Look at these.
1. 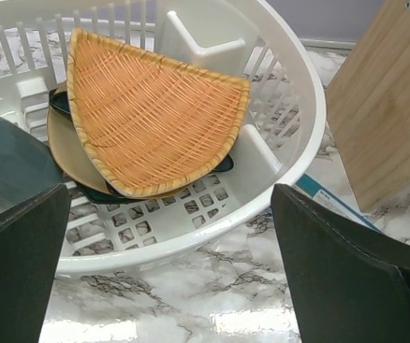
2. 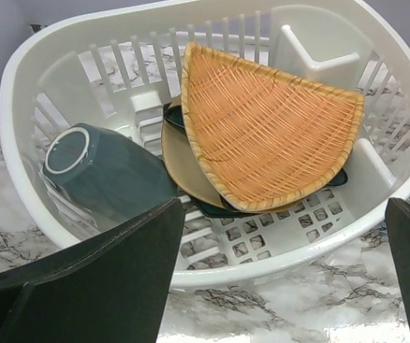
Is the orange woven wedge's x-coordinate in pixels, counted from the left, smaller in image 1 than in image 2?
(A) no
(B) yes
(B)
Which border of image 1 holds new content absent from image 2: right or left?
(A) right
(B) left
(A)
